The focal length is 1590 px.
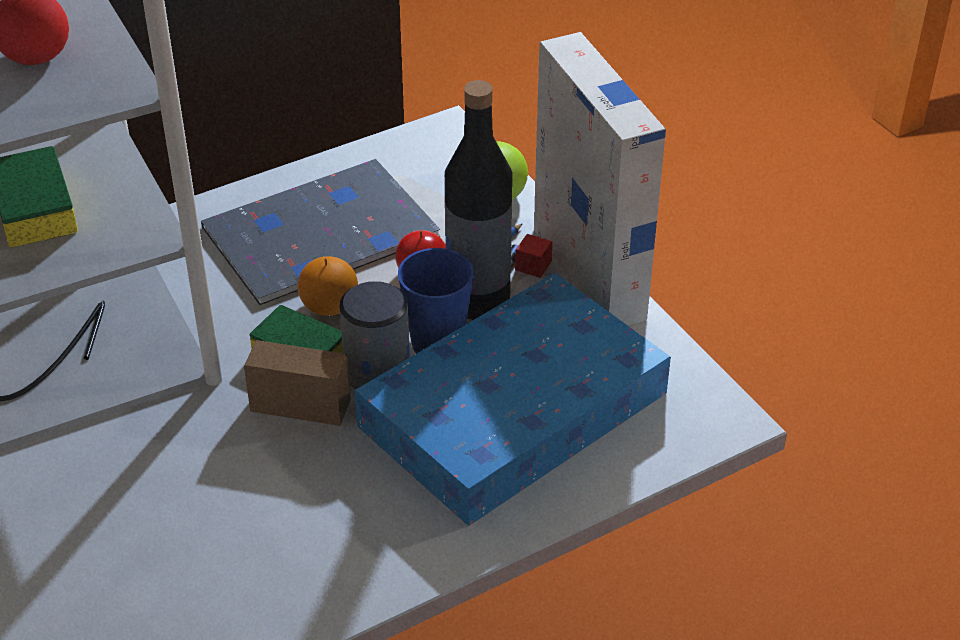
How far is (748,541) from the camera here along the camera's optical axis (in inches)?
100.77

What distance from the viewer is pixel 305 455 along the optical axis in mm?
1708

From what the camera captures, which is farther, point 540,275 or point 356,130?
point 356,130

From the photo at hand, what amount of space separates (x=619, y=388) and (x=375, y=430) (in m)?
0.266

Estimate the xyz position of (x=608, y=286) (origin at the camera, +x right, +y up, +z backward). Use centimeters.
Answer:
(14.6, 3.8, -180.8)

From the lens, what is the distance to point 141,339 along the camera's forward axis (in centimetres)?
182.6

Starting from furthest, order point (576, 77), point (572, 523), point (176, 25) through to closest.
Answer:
1. point (176, 25)
2. point (576, 77)
3. point (572, 523)

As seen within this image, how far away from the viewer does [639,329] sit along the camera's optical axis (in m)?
1.854

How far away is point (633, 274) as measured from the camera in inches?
71.01

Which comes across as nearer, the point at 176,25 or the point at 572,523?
the point at 572,523

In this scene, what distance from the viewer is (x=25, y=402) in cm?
175.2

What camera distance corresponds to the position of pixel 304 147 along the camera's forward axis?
7.653 ft

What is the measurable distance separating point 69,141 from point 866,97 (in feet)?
7.030

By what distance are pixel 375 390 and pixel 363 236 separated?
1.037ft

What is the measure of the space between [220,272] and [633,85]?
69.46 inches

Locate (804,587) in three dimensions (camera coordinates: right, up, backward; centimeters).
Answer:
(50.9, -42.0, -249.2)

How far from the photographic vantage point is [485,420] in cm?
166.7
